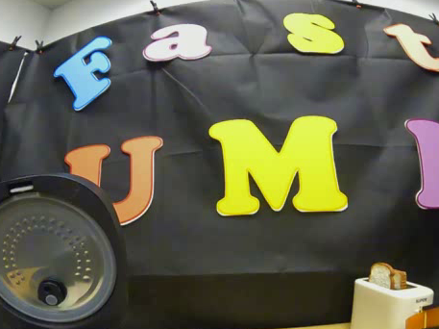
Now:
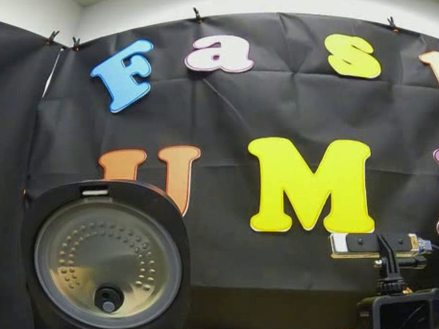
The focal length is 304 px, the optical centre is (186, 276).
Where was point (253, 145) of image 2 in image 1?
[214, 129]
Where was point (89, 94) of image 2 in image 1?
[53, 95]
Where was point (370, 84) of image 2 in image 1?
[333, 59]
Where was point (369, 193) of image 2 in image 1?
[339, 169]
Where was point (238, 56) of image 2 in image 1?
[196, 43]
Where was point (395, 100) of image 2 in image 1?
[361, 73]
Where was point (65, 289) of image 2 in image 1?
[12, 285]
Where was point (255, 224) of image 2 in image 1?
[221, 209]
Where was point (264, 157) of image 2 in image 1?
[226, 140]
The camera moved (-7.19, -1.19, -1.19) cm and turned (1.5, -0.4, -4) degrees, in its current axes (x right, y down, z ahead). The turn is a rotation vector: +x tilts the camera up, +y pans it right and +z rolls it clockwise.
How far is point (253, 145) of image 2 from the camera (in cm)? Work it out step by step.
Same point in image 1: (214, 129)
Lens distortion: too large to triangulate
Estimated depth ≈ 72.8 cm
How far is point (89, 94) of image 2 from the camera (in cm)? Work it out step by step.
Same point in image 1: (53, 95)
Lens distortion: too large to triangulate
Estimated depth ≈ 83.7 cm
